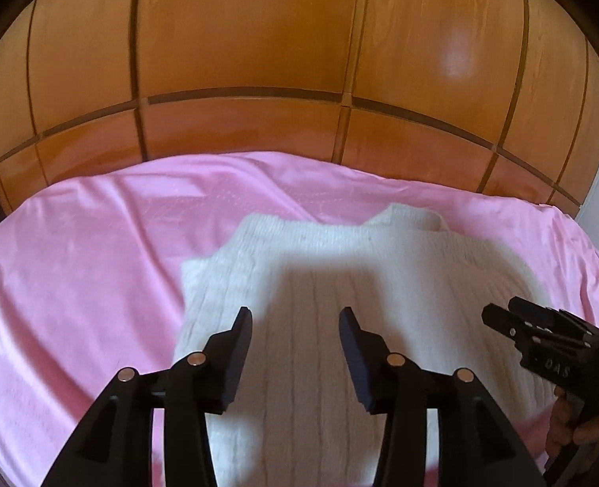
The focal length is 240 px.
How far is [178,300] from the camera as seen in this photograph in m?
0.201

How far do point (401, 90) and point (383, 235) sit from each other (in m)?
0.310

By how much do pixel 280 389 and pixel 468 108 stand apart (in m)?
0.566

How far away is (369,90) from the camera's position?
355 millimetres

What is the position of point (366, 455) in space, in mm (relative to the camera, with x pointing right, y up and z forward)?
(40, -122, 97)

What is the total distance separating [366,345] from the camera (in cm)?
8.7

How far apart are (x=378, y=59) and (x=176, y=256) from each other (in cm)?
43.1

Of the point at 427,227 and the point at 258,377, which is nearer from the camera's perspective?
the point at 258,377

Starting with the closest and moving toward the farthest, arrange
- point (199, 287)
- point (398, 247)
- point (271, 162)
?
point (199, 287) < point (398, 247) < point (271, 162)

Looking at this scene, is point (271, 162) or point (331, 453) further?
point (271, 162)

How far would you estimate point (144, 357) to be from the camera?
0.158m

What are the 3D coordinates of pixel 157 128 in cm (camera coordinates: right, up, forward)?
(-27.3, 22.7, 37.6)

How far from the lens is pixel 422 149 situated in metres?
0.429

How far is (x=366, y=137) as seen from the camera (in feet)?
1.367

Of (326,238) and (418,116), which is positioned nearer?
(326,238)

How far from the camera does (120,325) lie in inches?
6.74

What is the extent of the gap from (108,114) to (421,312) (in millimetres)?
605

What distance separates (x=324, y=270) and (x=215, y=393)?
151 mm

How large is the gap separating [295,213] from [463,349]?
0.245 m

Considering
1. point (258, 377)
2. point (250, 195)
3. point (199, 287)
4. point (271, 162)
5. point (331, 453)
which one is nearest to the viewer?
point (331, 453)

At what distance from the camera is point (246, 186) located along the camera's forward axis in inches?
13.62

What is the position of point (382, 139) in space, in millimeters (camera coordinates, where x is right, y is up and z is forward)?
(160, 201, 418)

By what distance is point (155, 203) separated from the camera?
0.298 meters
